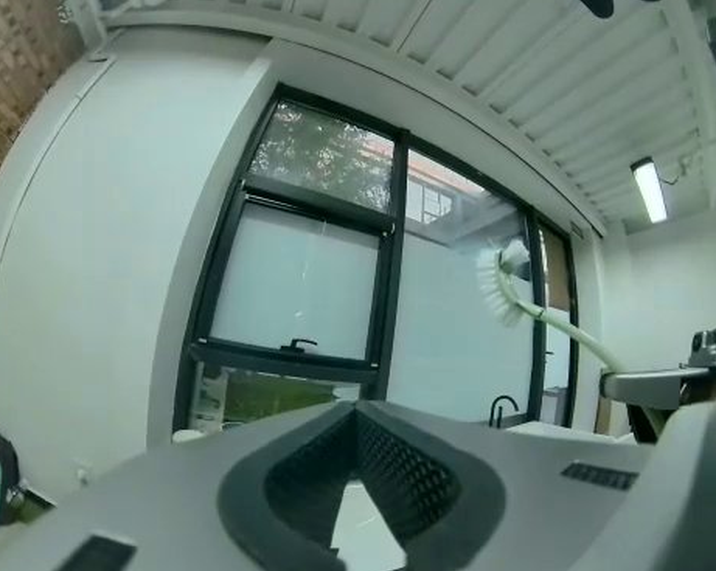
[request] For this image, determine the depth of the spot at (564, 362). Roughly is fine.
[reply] Depth: 8 ft.
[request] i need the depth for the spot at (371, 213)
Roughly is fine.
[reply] Roughly 5 ft.
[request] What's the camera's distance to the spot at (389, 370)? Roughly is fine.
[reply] Estimated at 4 ft.
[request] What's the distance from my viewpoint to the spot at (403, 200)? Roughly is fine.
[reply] The depth is 5 ft.
